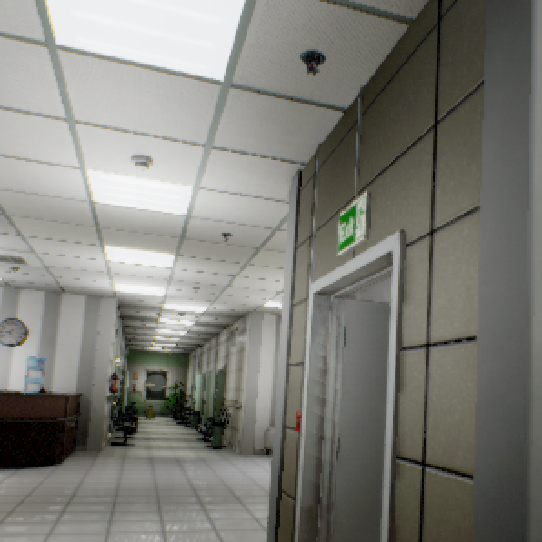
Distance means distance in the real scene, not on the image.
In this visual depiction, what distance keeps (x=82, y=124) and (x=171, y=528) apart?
12.5 ft

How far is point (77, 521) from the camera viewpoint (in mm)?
5916

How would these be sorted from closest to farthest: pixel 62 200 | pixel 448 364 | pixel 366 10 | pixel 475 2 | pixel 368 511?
pixel 448 364 < pixel 475 2 < pixel 366 10 < pixel 368 511 < pixel 62 200

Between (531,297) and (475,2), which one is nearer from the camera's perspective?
(531,297)

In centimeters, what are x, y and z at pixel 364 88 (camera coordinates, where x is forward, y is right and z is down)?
(369, 60, -111)

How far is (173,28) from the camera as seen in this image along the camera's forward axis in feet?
11.0

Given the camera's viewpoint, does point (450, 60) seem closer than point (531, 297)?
No

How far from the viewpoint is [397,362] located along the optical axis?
2608mm

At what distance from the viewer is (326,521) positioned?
3794 millimetres

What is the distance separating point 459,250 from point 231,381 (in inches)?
547

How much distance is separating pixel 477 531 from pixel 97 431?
39.1 ft

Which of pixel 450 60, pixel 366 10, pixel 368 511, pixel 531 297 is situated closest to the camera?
pixel 531 297

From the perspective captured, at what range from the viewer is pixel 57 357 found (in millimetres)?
12776

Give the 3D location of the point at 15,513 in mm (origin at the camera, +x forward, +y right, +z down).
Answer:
(6174, -2615, 2555)

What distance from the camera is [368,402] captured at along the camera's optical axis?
4.03 metres

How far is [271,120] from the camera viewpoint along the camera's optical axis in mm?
4282

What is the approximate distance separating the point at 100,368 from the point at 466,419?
11773 millimetres

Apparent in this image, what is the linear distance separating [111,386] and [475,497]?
12.7 metres

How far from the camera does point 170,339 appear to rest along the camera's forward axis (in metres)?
22.7

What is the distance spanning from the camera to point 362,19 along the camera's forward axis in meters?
3.08

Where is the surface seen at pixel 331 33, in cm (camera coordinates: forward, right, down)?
(323, 35, -125)

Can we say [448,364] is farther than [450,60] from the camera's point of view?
No

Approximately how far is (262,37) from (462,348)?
2108mm
